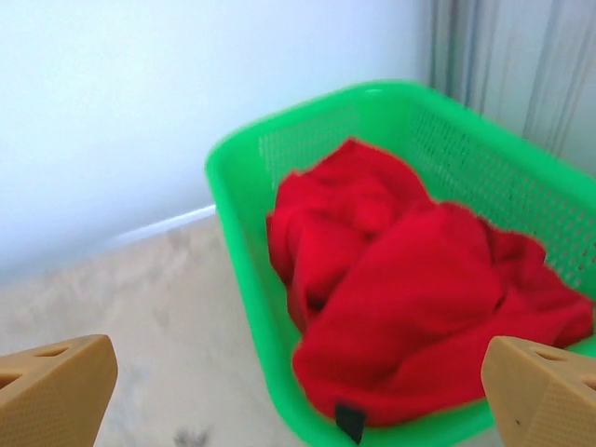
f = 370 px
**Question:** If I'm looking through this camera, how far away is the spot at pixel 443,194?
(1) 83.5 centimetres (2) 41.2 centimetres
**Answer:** (2)

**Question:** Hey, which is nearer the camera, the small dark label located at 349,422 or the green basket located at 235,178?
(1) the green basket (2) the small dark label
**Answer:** (2)

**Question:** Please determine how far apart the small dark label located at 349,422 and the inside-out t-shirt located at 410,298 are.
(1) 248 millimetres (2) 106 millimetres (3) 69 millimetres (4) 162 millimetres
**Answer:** (3)

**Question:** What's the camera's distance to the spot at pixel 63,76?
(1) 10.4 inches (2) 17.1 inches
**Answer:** (2)

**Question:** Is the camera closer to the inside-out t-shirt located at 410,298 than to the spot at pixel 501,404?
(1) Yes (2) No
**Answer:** (2)

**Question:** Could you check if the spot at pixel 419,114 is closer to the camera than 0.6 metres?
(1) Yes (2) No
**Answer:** (1)

